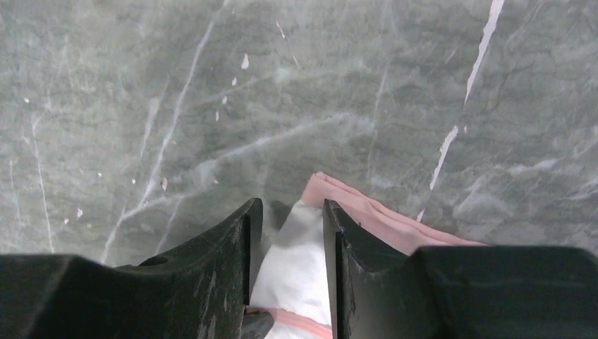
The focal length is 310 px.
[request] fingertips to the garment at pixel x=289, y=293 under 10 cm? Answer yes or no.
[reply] yes
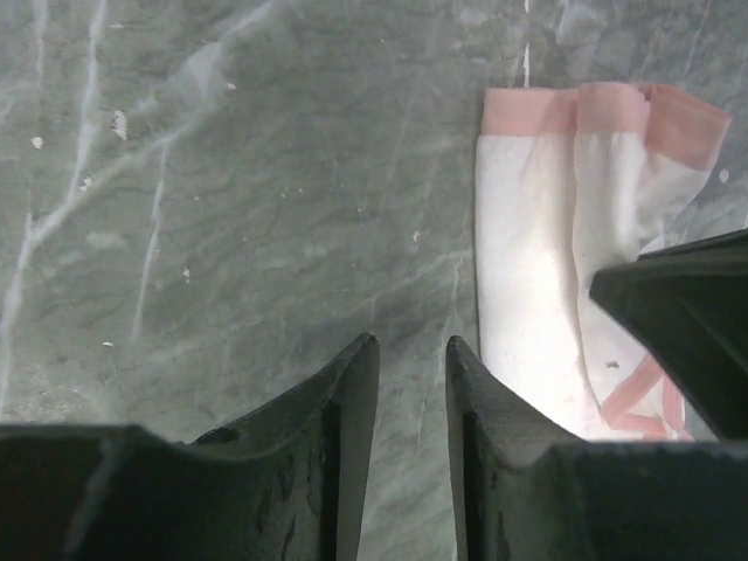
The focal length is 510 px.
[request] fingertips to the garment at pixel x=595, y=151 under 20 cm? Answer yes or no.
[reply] yes
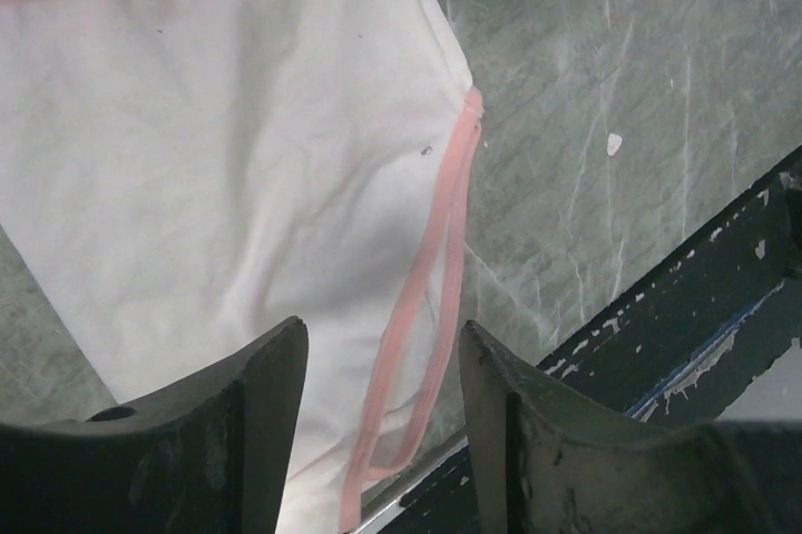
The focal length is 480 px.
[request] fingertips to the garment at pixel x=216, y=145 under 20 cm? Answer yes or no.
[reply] yes
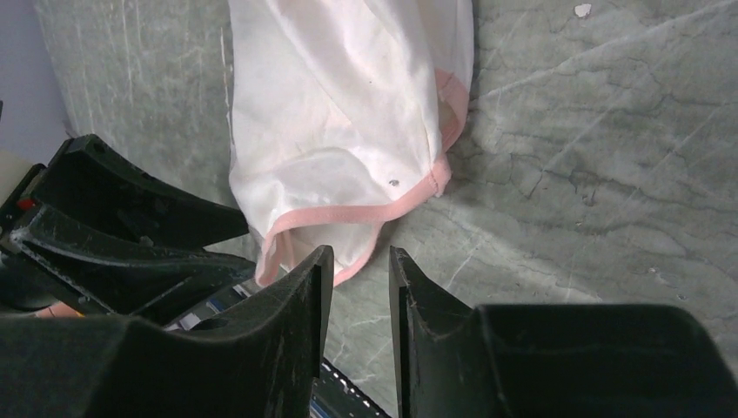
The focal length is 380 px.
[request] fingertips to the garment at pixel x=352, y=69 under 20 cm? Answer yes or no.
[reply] yes
